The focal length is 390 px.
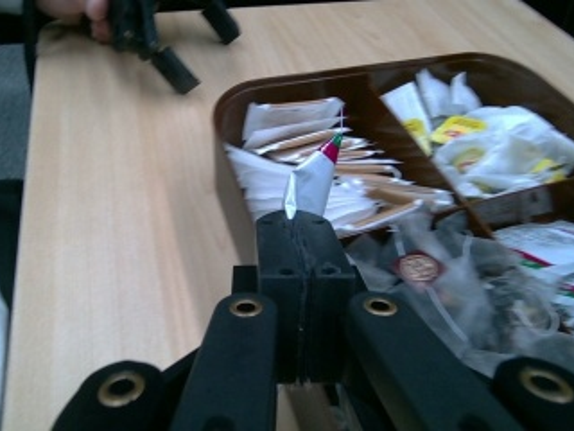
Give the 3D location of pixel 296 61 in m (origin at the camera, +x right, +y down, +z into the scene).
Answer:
(0.009, -0.155, 0.394)

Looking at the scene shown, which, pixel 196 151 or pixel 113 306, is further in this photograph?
pixel 196 151

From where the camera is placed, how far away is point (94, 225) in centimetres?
25.0

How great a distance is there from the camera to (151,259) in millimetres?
241

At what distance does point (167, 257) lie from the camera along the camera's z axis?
9.57 inches

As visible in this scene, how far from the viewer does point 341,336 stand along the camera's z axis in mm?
81

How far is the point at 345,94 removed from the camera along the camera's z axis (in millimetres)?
295

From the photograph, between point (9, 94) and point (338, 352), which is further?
point (9, 94)

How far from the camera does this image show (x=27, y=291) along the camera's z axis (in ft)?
0.71

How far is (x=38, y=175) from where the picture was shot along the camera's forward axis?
0.881ft

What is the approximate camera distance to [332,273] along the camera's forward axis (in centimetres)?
8.2

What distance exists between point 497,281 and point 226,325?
17.6cm

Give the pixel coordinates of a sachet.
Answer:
[313, 180]

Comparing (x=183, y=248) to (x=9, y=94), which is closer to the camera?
(x=183, y=248)

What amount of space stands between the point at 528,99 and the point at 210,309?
0.29 metres

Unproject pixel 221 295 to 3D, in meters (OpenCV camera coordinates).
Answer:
(-0.040, 0.048, 0.233)

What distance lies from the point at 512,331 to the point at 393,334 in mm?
149

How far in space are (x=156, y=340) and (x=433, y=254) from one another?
6.06 inches
